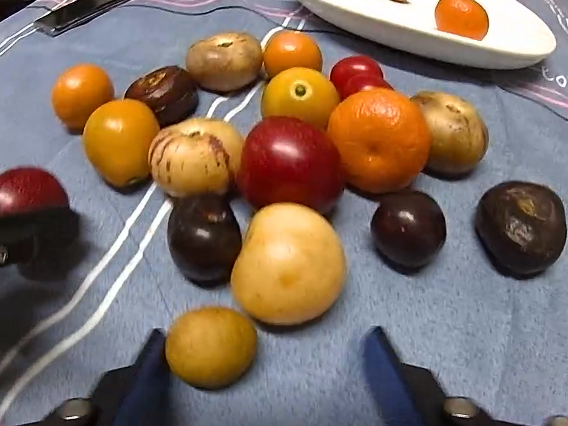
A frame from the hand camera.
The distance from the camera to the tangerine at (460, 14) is 217 millimetres.
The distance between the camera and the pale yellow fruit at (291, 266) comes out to 106 millimetres.
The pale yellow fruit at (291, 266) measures 33 millimetres across.
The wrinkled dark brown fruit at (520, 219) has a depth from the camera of 127 millimetres.
